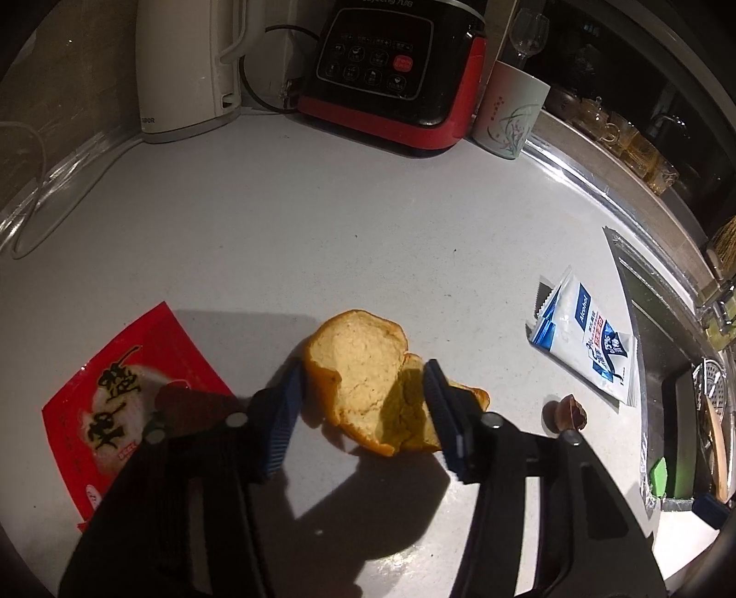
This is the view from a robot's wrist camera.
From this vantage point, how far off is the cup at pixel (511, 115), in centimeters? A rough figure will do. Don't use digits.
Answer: Twenty-eight centimetres.
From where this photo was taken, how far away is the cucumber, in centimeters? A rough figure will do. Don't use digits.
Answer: Not in frame.
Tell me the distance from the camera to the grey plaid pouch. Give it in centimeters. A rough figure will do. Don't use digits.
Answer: Not found.
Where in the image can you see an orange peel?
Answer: (364, 373)
